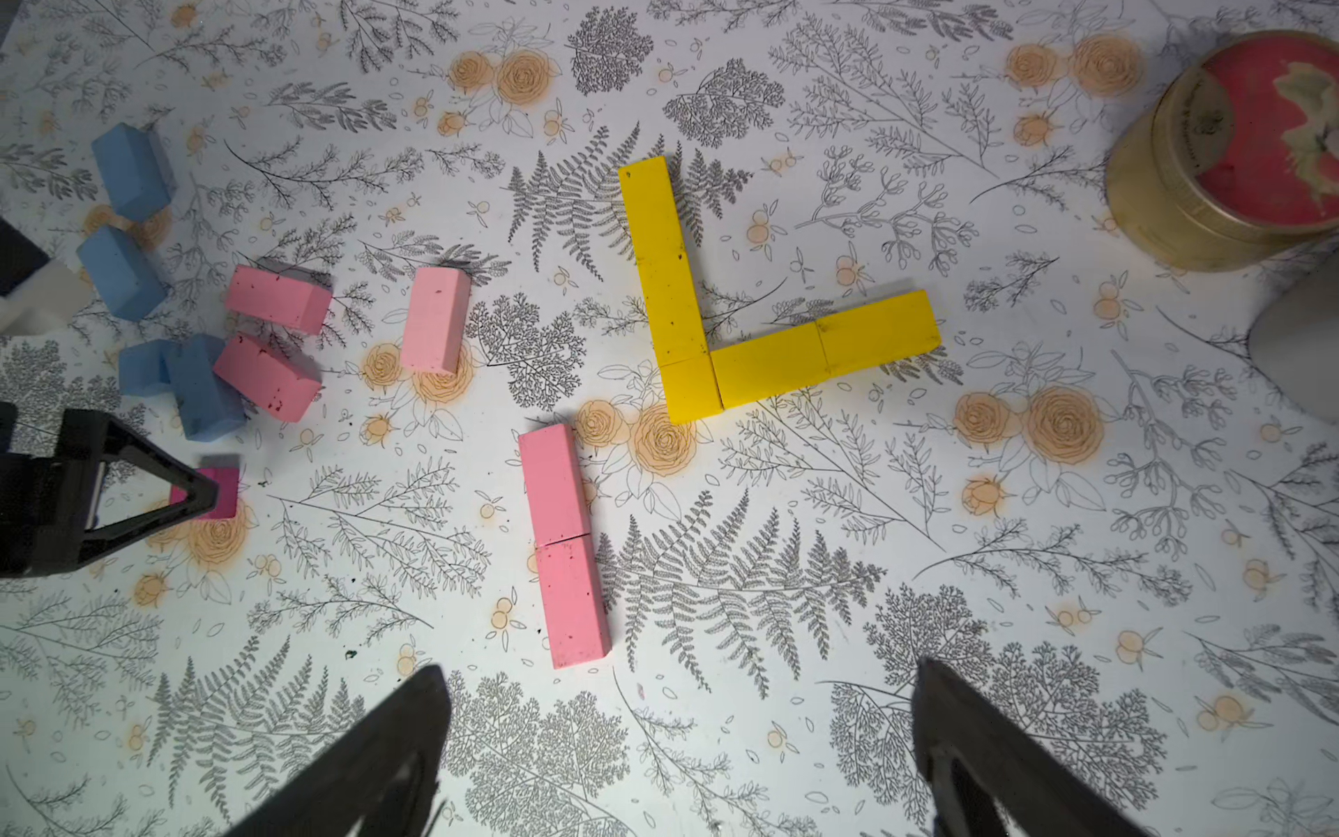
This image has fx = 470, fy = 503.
**Before I pick it up, is the pink block at (439, 298) wider than 0.063 meters? Yes or no?**
No

**For my lab report, what is the width of the matte pink brick at (569, 573) in metres? Roughly is fine.**
0.03 meters wide.

**how long the pink block at (439, 298) in real life
Give it in metres. Roughly is fine.**
Approximately 0.06 meters.

